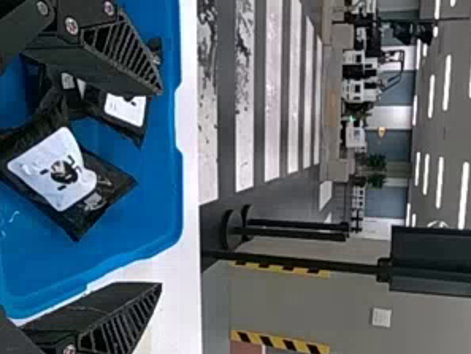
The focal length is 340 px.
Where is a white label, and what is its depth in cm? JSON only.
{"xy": [51, 169], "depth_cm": 29.6}
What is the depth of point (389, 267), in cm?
162.1
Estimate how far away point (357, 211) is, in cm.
1144.4
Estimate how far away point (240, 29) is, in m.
2.68
